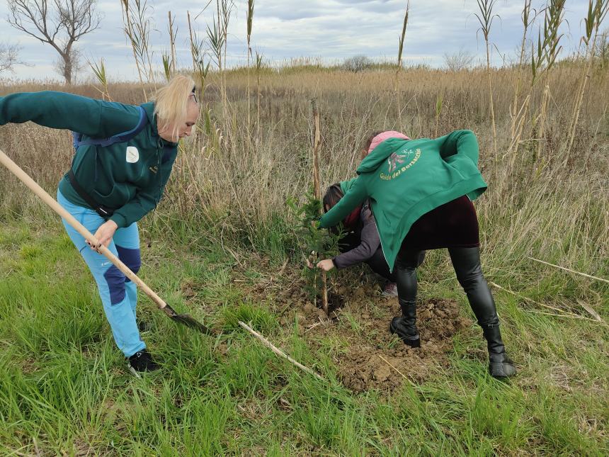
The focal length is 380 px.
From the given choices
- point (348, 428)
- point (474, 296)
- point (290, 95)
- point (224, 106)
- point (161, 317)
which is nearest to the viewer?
point (348, 428)

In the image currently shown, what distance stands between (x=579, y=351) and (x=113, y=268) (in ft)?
9.03

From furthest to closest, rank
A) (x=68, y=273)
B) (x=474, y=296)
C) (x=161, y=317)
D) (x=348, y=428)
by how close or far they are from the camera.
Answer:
(x=68, y=273), (x=161, y=317), (x=474, y=296), (x=348, y=428)

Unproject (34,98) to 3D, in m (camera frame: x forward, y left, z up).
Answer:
(1.56, 1.12, 0.54)

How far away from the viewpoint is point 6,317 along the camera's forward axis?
2508mm

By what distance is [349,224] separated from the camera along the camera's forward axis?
284cm

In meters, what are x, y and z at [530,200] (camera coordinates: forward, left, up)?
(3.68, -2.21, 0.27)

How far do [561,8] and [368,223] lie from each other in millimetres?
2449

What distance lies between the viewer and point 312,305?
2742 millimetres

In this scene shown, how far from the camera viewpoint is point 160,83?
385 centimetres

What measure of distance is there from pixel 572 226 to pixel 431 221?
6.65ft

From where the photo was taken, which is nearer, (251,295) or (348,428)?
(348,428)

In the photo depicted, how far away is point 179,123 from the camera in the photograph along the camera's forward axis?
73.5 inches

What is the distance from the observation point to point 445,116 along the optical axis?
4.73 meters

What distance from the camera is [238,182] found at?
375cm

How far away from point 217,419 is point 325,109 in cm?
624

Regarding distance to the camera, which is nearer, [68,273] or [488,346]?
[488,346]

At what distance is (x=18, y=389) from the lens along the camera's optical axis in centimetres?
193

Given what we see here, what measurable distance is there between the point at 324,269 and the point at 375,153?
879 millimetres

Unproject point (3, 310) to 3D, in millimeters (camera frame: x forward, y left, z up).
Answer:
(2602, 2084, -568)

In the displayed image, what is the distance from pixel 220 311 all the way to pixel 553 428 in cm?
203

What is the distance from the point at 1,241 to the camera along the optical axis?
12.9 ft

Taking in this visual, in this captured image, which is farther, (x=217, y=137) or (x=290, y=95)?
(x=290, y=95)
